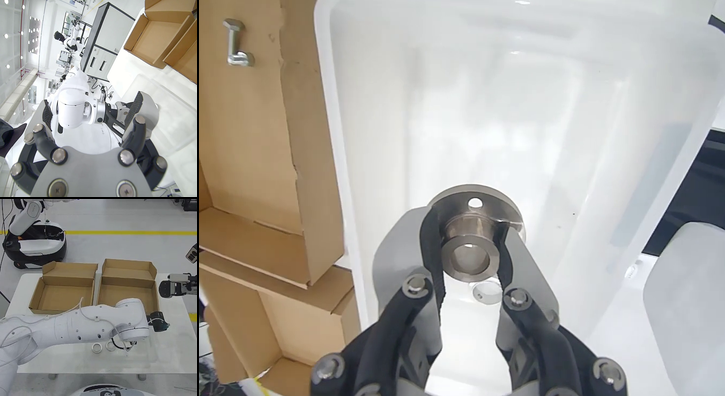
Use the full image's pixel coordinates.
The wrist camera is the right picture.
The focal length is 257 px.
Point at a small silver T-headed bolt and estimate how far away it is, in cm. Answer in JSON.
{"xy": [232, 37], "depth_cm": 20.8}
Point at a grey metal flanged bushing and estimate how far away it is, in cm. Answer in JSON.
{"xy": [469, 256], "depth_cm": 13.0}
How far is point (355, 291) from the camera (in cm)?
35.1
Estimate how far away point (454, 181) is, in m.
0.25
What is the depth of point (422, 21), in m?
0.19
